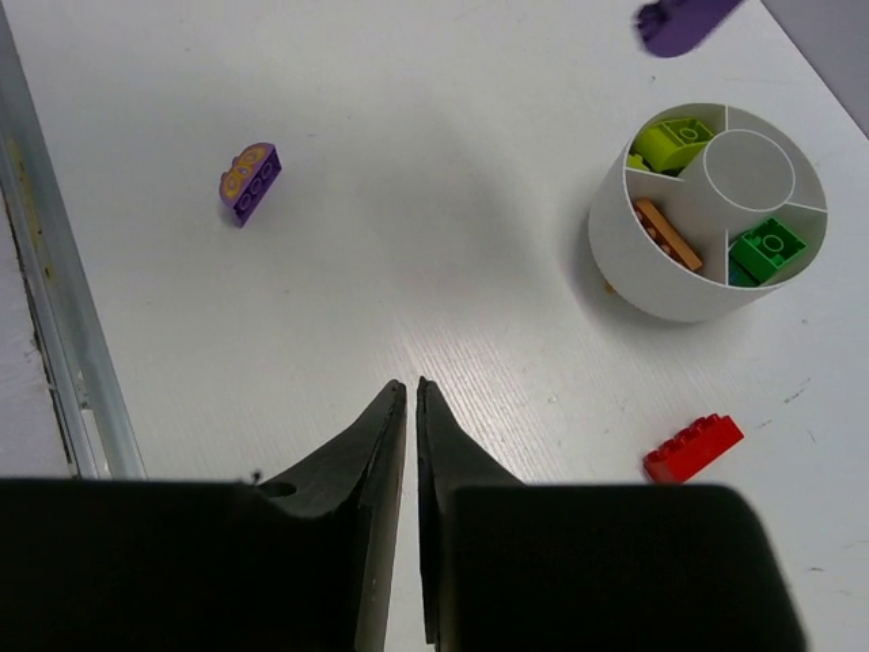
I want to know the distance between the gripper fingertips and the purple lego at (254, 169). Measure in inches. Answer: Around 12.6 inches.
Sideways move to line up with the orange lego at (666, 237), please. Measure in inches. Answer: 6.6 inches right.
Is the small red lego at (683, 455) less than 20 inches from the gripper's fingertips? Answer: Yes.
How far away along the pointing direction is the orange lego at (666, 237) from the gripper fingertips? Measure in inches. Answer: Around 8.2 inches.
